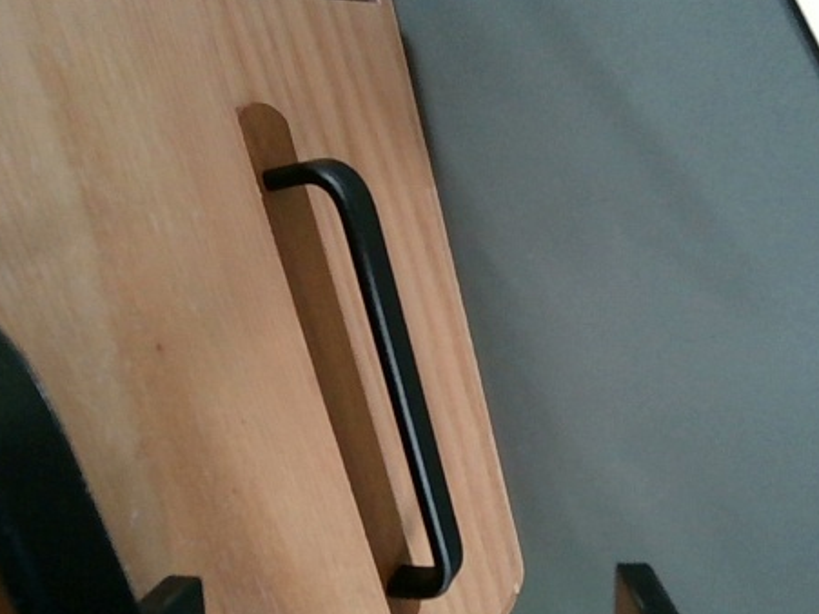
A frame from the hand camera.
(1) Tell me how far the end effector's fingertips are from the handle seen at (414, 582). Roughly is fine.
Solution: ~126 mm
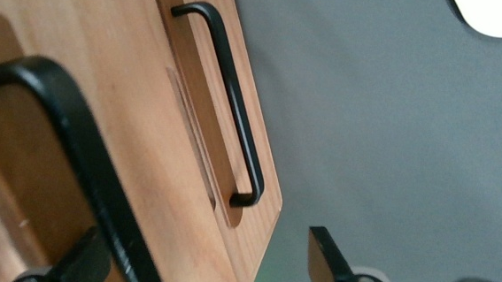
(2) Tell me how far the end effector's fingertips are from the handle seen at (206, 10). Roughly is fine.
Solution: ~140 mm
